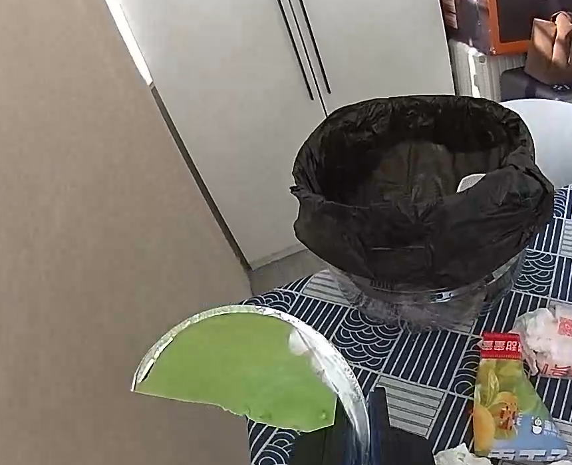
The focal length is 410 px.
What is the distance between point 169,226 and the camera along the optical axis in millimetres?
1003

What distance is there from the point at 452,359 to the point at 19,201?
1.859 feet

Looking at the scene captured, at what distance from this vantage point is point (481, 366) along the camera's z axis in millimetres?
322

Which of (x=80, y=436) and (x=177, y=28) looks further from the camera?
(x=177, y=28)

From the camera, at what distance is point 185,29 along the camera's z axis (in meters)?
1.172

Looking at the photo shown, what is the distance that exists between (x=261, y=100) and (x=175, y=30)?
387mm

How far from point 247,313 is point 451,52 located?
151.7cm

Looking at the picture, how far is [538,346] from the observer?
0.310 m

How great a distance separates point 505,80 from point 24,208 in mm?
1321

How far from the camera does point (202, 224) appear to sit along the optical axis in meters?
1.296

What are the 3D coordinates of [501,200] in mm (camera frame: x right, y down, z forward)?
(160, -29, 280)

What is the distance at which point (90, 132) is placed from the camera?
2.421ft

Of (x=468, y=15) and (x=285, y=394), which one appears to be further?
(x=468, y=15)

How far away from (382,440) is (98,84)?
971mm

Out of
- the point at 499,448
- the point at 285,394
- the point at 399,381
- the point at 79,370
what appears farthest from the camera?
the point at 79,370

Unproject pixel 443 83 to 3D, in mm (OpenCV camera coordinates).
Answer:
(555, -575, 1381)

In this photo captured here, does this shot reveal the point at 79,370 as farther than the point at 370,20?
No

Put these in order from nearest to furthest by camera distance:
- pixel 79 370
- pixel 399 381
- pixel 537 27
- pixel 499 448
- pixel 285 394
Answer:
pixel 285 394 < pixel 499 448 < pixel 399 381 < pixel 79 370 < pixel 537 27

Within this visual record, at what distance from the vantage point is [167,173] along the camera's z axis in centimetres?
114.4

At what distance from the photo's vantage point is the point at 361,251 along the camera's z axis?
34.2 cm

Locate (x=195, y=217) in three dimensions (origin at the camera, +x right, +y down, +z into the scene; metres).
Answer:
(-0.282, -0.052, 1.254)

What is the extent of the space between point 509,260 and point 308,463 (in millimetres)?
309

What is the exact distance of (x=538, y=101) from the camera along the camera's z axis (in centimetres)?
60.0
